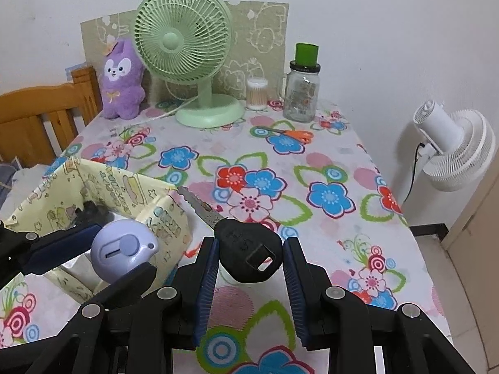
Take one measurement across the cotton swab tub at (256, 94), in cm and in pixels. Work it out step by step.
Actual size ≈ 8.6 cm
Opposite edges: (257, 77), (257, 110)
Size in the image = 110 − 77 = 33 px
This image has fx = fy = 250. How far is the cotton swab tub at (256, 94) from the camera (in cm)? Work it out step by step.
Depth = focal length × actual size ÷ size in the image = 250 × 8.6 ÷ 33 = 65.2 cm
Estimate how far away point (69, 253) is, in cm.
11.3
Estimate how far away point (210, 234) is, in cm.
33.5
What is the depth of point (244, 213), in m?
0.368
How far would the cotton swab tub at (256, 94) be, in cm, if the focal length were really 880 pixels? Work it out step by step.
Depth = focal length × actual size ÷ size in the image = 880 × 8.6 ÷ 33 = 229.3 cm
